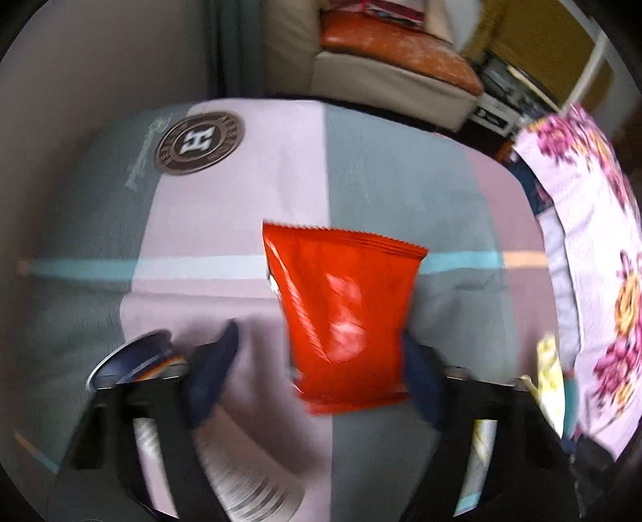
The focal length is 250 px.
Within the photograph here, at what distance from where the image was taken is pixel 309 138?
0.606ft

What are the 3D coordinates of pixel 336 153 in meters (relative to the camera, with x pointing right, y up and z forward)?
(0.018, 0.086, 0.182)

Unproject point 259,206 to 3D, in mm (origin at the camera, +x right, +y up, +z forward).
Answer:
(-37, 37, 160)

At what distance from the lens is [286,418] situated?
11.7 centimetres

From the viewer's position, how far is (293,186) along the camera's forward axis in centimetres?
16.9

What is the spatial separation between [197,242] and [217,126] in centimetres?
11.5

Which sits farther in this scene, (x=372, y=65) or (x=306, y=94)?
(x=306, y=94)

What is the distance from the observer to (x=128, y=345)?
3.07 inches

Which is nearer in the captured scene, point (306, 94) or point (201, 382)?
point (201, 382)

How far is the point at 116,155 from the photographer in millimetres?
167

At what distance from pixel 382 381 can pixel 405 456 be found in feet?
0.271

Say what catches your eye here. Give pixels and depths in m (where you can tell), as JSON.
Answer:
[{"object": "red snack wrapper", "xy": [345, 317], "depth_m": 0.094}, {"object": "patchwork bedsheet", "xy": [385, 168], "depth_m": 0.183}, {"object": "white paper cup", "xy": [248, 474]}]

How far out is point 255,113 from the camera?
0.192 m

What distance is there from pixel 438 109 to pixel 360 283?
0.990 meters

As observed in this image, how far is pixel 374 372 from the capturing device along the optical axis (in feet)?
0.297

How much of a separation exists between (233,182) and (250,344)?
112 millimetres

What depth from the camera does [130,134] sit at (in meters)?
0.177
